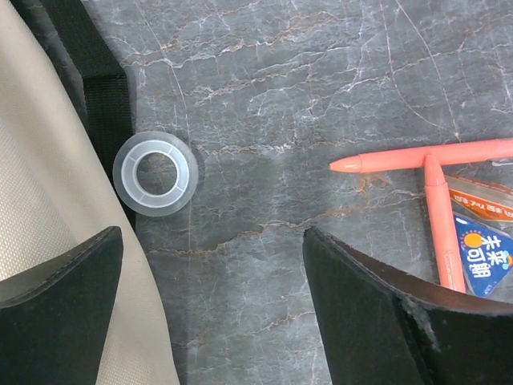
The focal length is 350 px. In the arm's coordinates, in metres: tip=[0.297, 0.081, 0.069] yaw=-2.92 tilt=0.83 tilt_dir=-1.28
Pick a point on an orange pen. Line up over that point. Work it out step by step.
Orange pen: pixel (446, 242)
Spot straight below the gripper: (221, 215)
Gap right in the image ≈ 0.124 m
Gap up in the image ≈ -0.011 m
Image right, in the arm's axes = (cos(yaw), sin(yaw)) = (cos(-2.92), sin(-2.92)) = (-0.976, -0.220)
Image up, in the arm's axes = (-sin(yaw), cos(yaw)) = (0.220, -0.976)
Move = gap right × image right + gap up × image up = 0.124 × (-0.976, -0.220) + (-0.011) × (0.220, -0.976) = (-0.123, -0.017) m
New position = tip + move = (0.297, 0.081) + (-0.123, -0.017) = (0.174, 0.064) m
Distance to move = √((-0.123)² + (-0.017)²) = 0.124 m
Already lined up (within 0.02 m)? 0.124 ≥ 0.02, so no
